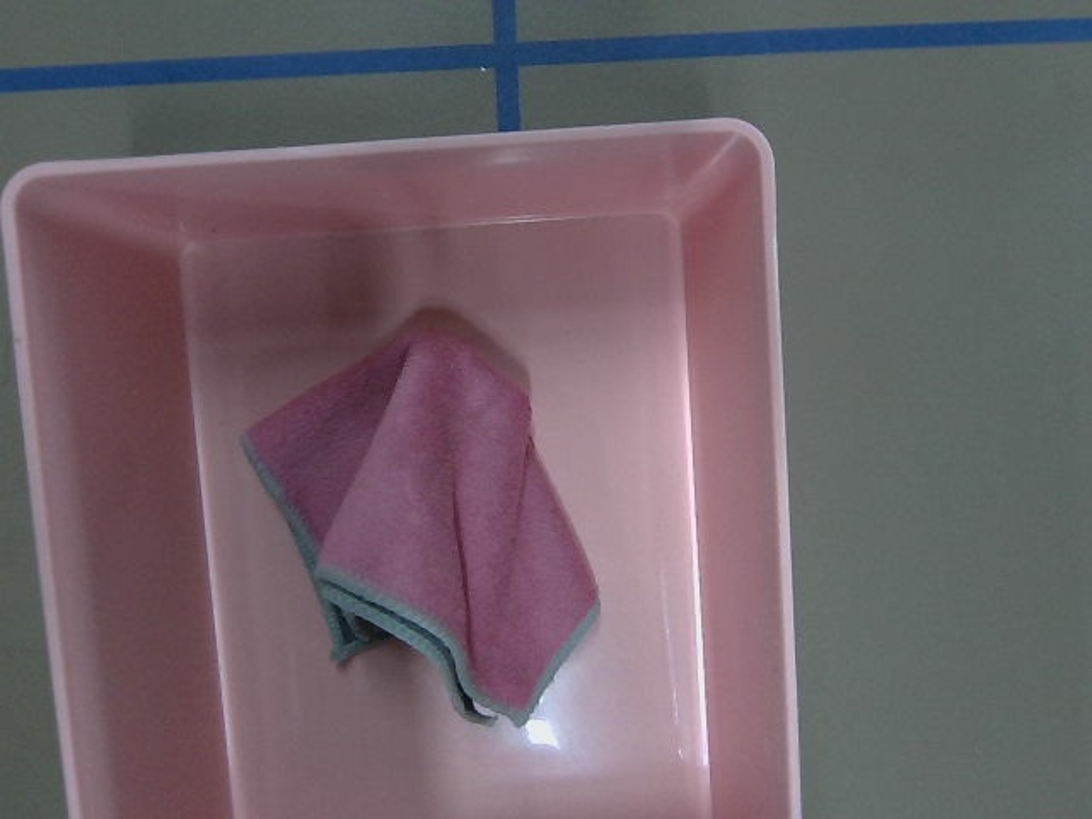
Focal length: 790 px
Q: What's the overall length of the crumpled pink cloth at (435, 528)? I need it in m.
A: 0.175 m
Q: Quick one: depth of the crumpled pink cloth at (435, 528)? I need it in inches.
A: 12.1 in
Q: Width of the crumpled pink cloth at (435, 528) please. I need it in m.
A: 0.110 m
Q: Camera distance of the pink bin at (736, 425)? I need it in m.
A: 0.298 m
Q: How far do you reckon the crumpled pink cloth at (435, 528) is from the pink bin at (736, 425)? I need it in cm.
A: 12.2 cm
